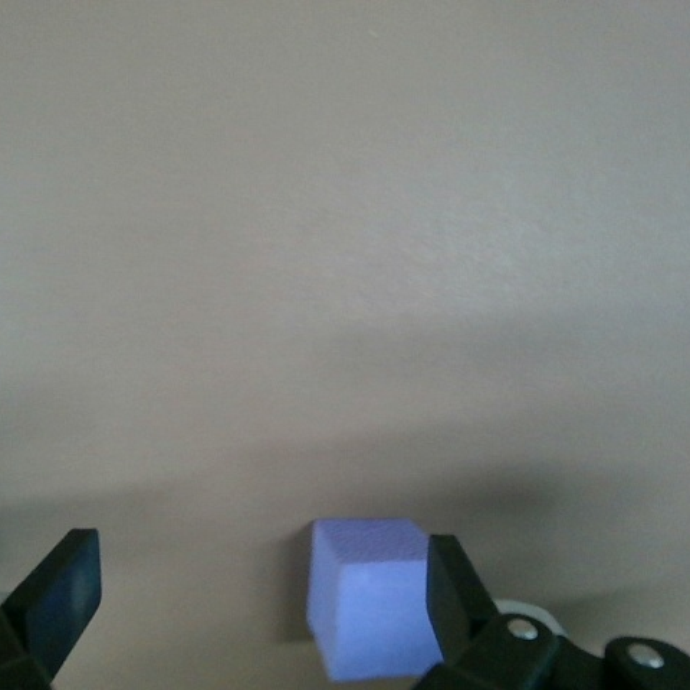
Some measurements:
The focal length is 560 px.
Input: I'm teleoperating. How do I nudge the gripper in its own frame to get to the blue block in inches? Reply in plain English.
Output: The end effector reaches the blue block with its fingertips after moving 1.7 in right, 2.7 in down and 4.1 in forward.
